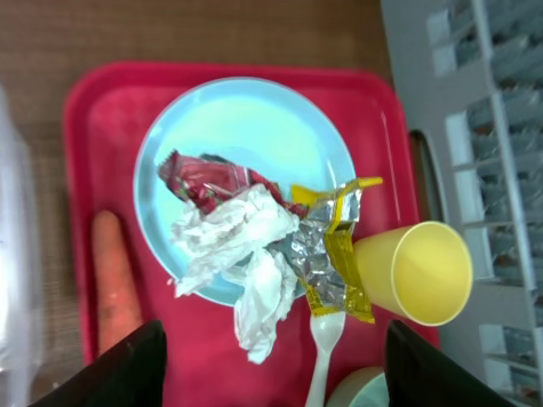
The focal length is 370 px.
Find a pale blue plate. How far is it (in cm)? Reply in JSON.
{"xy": [244, 120], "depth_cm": 31.7}
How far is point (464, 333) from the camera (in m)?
0.336
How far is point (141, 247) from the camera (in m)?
0.280
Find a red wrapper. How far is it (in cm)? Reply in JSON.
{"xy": [205, 182], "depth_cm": 27.5}
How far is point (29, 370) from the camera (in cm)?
17.3
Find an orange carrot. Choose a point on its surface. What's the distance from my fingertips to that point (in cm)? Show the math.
Where the fingertips would meet: pixel (274, 338), depth ≈ 9.5 cm
Orange carrot: pixel (119, 309), depth ≈ 24.6 cm
Forward = object depth − fingertip depth = 24.6 − 9.5 = 15.1 cm
Right of the fingertips ≈ -10.5 cm
Down from the fingertips ≈ 3.4 cm
Straight-line distance = √(forward² + right² + down²) = √(15.1² + (-10.5)² + 3.4²) = 18.7 cm
